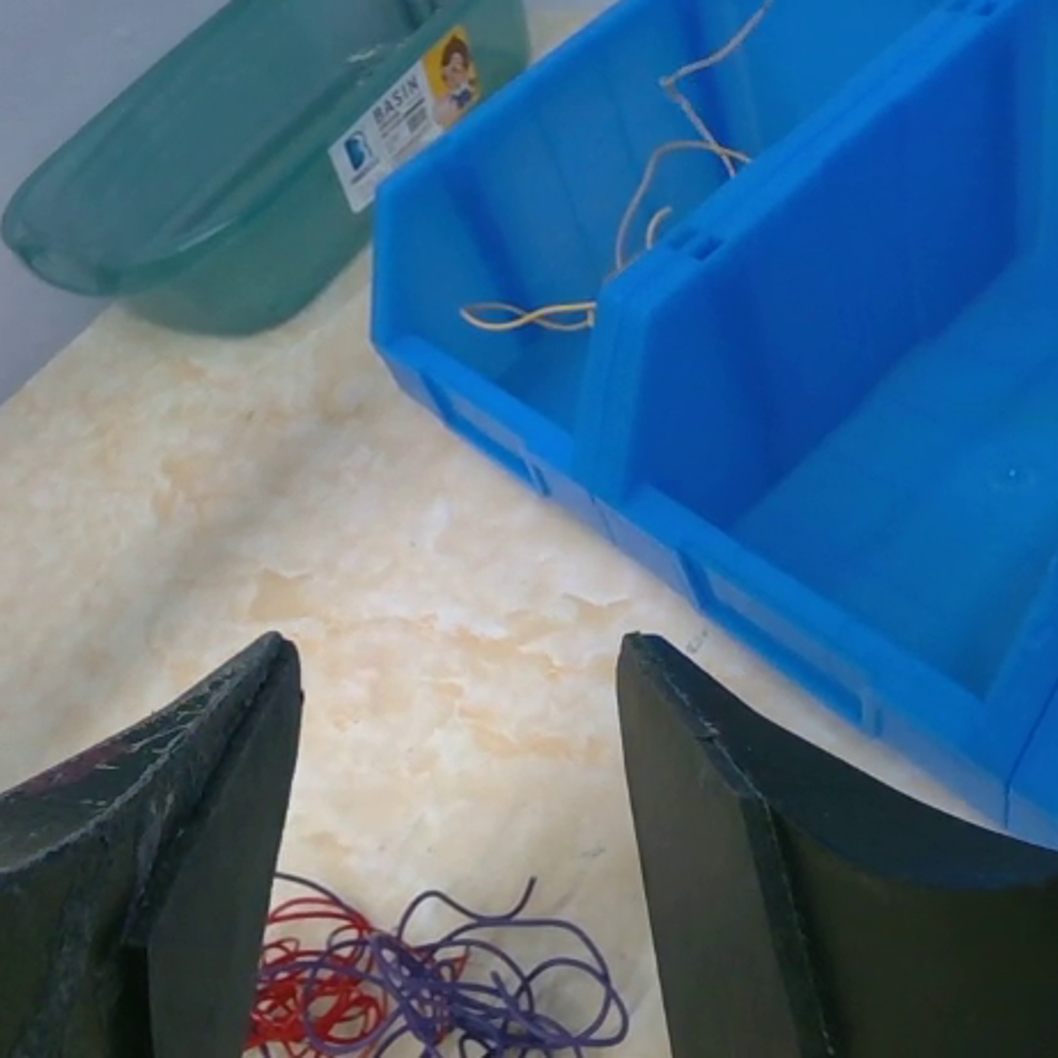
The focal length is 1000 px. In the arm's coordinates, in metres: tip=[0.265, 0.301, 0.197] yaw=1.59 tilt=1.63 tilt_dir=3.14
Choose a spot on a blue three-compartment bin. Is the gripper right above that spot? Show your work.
Blue three-compartment bin: pixel (999, 405)
Spot straight below the gripper: (706, 1021)
Offset right in the picture ≈ 0.140 m
Offset up in the picture ≈ 0.190 m
Picture right, in the arm's axes = (cos(yaw), sin(yaw)) = (cos(1.59), sin(1.59)) = (-0.019, 1.000)
Picture up, in the arm's axes = (-sin(yaw), cos(yaw)) = (-1.000, -0.019)
Move = offset right × picture right + offset up × picture up = 0.140 × (-0.019, 1.000) + 0.190 × (-1.000, -0.019) = (-0.193, 0.136) m
Goal = tip + move = (0.265, 0.301) + (-0.193, 0.136) = (0.072, 0.437) m
Distance to move = √((-0.193)² + 0.136²) = 0.236 m
Lined up (within 0.02 m)? 0.236 ≥ 0.02, so no
